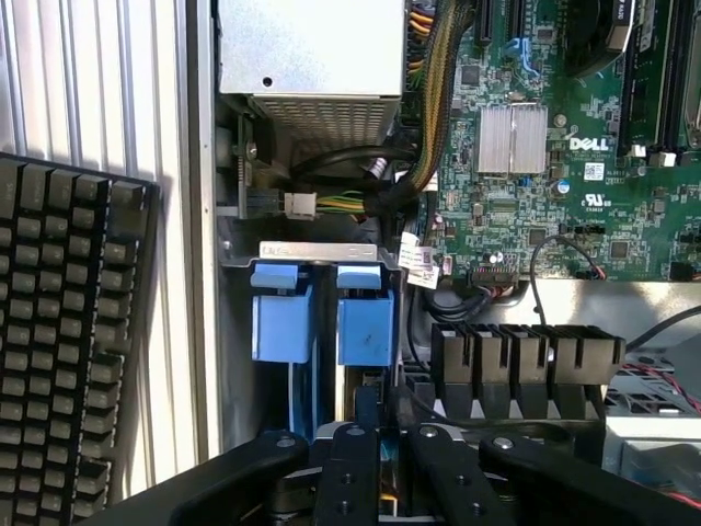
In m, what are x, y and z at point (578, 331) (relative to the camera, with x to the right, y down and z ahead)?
(0.133, 0.037, 0.248)

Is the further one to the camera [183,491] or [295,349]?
[295,349]

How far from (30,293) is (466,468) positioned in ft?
1.078

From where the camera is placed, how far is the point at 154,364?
339 millimetres

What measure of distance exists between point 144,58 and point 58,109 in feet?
0.243

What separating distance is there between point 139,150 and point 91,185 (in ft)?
0.158

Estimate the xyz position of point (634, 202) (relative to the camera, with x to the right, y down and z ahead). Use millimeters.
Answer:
(197, -46, 295)

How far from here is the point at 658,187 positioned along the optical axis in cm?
29.3

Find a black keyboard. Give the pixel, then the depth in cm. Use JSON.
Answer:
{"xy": [65, 362], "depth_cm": 30.7}

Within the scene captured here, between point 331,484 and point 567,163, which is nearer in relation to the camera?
point 331,484

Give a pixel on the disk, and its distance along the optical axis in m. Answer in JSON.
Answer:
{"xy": [364, 318], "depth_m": 0.166}

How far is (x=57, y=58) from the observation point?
310 millimetres

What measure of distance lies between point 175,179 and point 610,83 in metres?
0.312

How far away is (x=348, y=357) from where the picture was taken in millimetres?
168

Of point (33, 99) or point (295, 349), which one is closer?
point (295, 349)

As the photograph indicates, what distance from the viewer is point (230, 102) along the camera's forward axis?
157 mm

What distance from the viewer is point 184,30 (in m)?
0.306

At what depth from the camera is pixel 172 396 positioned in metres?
0.343

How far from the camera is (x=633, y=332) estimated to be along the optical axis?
1.041ft
